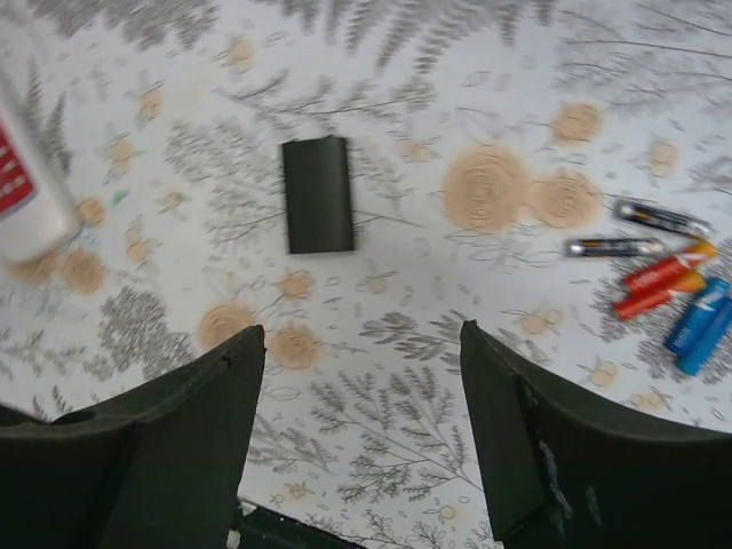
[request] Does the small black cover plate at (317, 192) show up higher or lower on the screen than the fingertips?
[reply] In the image, the small black cover plate at (317, 192) appears higher than the fingertips.
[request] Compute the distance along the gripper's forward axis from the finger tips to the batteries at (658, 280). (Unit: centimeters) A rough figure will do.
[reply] Estimated 6 cm.
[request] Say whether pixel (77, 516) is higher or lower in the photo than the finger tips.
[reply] In the photo, pixel (77, 516) appears lower than the finger tips.
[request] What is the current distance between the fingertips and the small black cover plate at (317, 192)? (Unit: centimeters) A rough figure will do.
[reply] Distance is 12 cm.
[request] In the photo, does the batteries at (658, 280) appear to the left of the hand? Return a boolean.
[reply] false
